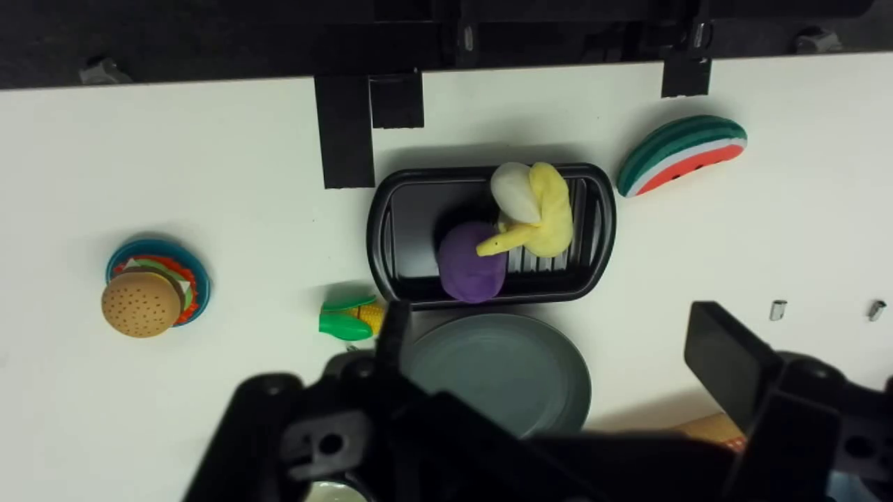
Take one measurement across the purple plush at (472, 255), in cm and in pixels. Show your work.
Real size ~ 8.0 cm
Edge pixels: (472, 222), (472, 302)
Apparent size = 302 - 222 = 80 px
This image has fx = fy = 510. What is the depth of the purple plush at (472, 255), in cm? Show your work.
Depth = focal length * real size / apparent size = 510 * 8.0 / 80 = 51.0 cm
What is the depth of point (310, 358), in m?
0.583
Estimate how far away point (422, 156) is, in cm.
50.8
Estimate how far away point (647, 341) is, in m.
0.631
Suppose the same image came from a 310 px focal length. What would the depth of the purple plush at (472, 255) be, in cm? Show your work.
Depth = focal length * real size / apparent size = 310 * 8.0 / 80 = 31.0 cm
